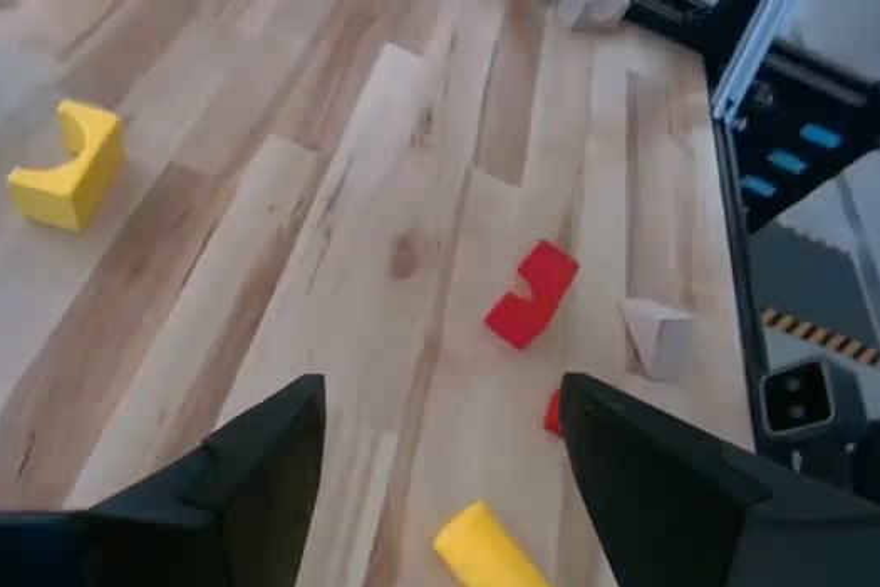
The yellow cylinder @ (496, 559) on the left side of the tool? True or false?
false
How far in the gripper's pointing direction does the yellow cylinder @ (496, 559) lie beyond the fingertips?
8.9 cm
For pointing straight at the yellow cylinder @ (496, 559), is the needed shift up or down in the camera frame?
down
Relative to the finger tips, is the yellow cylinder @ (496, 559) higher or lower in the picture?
lower
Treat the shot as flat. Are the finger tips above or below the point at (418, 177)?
below
